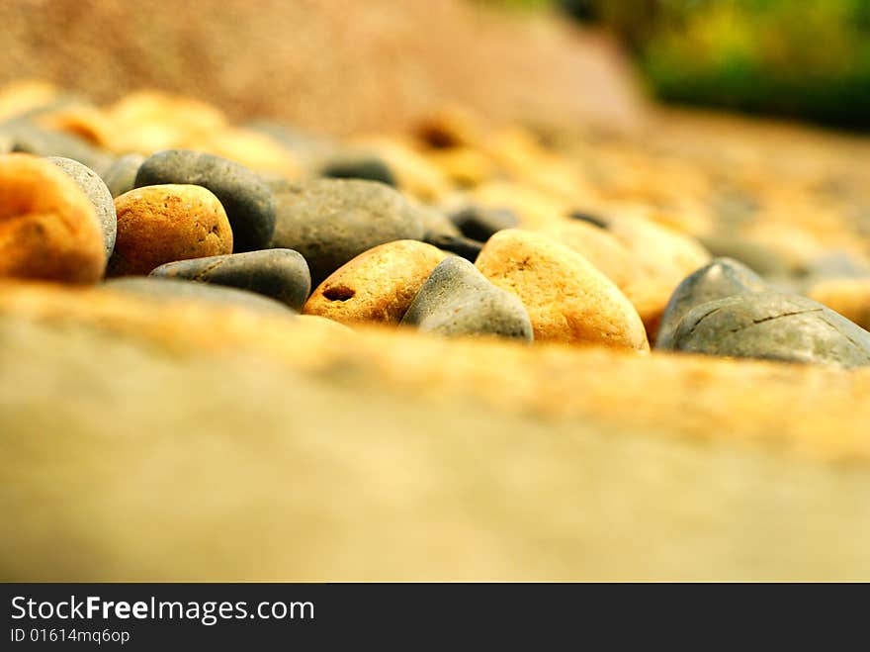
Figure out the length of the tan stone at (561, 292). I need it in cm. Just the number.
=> 6.5
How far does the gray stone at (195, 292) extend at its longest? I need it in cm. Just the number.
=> 5.5
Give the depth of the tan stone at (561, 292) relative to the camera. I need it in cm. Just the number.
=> 44.3
